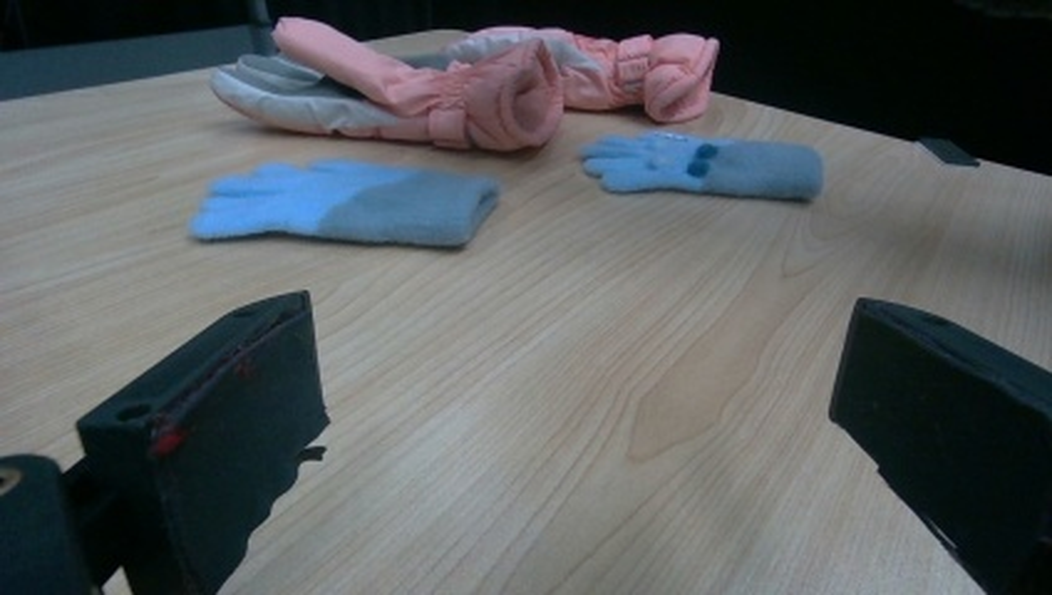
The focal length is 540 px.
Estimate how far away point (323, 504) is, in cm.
13.7
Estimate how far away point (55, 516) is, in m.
0.048
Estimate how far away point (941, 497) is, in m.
0.070
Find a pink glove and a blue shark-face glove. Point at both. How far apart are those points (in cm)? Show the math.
Pink glove: pixel (487, 105), depth ≈ 28.9 cm
Blue shark-face glove: pixel (651, 162), depth ≈ 31.0 cm
Difference in the image plane ≈ 9.7 cm
Depth difference = 31.0 − 28.9 = 2.1 cm
Straight-line distance = √(difference in the image plane² + depth difference²) = √(9.7² + 2.1²) = 9.9 cm
